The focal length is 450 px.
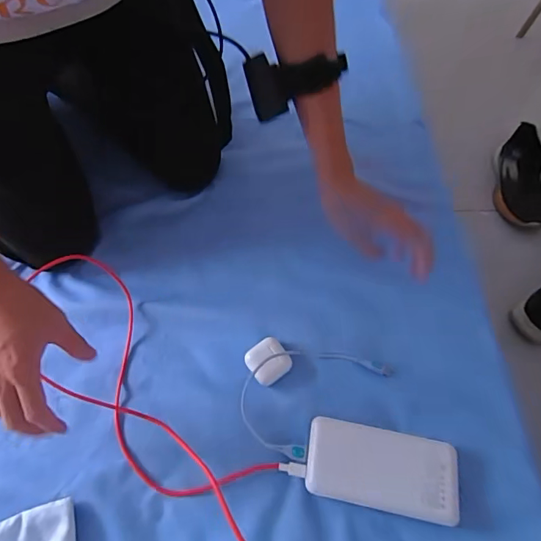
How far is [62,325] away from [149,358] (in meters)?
0.126

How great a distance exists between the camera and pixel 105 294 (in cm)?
56.8

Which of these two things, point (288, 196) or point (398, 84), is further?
point (398, 84)

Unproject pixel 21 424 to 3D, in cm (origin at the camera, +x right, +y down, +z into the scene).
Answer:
(-22.7, 13.6, 40.7)

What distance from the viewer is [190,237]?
64.2 cm

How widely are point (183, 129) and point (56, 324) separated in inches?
13.00

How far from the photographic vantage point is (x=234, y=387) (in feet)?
1.655

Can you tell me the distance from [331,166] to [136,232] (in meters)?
0.298

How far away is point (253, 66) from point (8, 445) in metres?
0.482

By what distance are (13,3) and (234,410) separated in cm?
42.2

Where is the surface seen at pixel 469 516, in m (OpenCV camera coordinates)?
(0.178, 0.219, 0.458)

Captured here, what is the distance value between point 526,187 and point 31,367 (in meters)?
1.136

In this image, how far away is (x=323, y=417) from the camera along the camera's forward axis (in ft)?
1.605

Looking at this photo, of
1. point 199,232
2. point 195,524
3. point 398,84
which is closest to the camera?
point 195,524

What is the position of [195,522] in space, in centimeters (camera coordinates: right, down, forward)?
(-7.4, 23.2, 45.0)

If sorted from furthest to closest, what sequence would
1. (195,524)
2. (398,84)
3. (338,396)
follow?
(398,84) → (338,396) → (195,524)

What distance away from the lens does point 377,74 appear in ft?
2.519

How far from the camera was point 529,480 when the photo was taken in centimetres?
46.3

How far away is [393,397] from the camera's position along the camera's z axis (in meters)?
0.510

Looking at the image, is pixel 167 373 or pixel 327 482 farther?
pixel 167 373

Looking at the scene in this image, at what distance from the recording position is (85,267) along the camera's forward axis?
23.29 inches

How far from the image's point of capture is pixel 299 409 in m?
0.500

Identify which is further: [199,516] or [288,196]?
[288,196]
